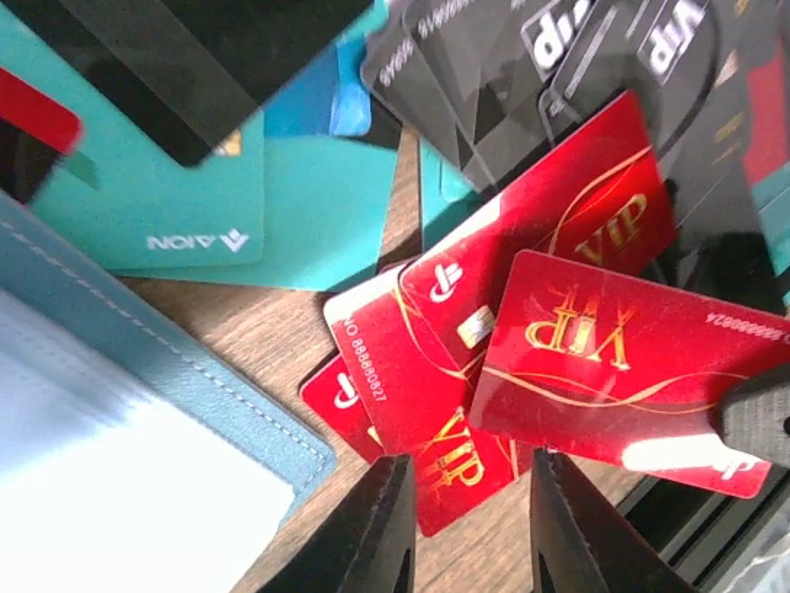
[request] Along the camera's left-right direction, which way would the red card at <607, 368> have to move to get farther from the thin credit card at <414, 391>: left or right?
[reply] right
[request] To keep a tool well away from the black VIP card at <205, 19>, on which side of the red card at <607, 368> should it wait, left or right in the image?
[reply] right
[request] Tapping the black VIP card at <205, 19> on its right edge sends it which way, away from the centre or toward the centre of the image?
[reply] away from the centre
